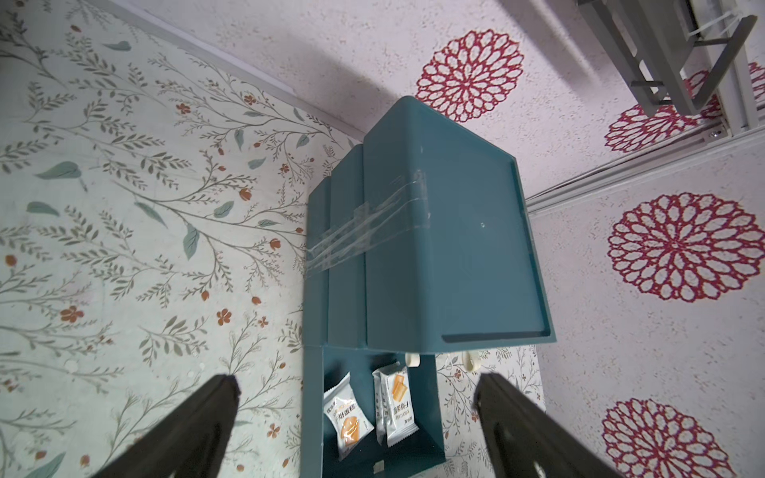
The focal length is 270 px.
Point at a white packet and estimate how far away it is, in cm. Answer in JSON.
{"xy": [349, 420], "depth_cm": 33.9}
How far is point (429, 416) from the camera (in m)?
0.39
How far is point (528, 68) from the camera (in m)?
0.43
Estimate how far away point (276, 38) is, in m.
0.40
